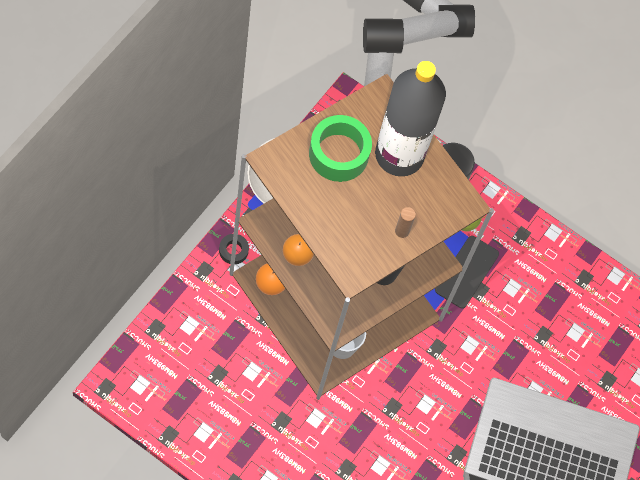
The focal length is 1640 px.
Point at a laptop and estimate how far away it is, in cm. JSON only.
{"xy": [546, 439], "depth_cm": 328.0}
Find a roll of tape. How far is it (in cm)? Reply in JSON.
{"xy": [238, 256], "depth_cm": 336.4}
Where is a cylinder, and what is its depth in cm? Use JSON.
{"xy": [405, 222], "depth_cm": 275.2}
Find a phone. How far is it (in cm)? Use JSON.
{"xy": [472, 274], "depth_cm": 340.6}
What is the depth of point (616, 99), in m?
4.65
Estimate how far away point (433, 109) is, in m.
2.64
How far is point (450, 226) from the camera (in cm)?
283.0
